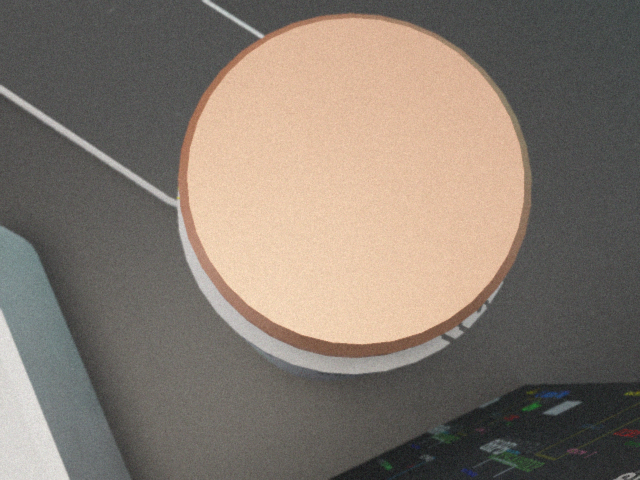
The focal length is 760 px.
Measured from the camera, point 295,108 is one hundred forty-seven millimetres away.
Of the pair point 432,378 and point 286,335, the one farther out is point 432,378.
In this photo, of point 60,70 and the jar seen at 352,194, the one closer to the camera is the jar seen at 352,194.
Measured from the camera, point 631,194 is three hundred six millimetres away.
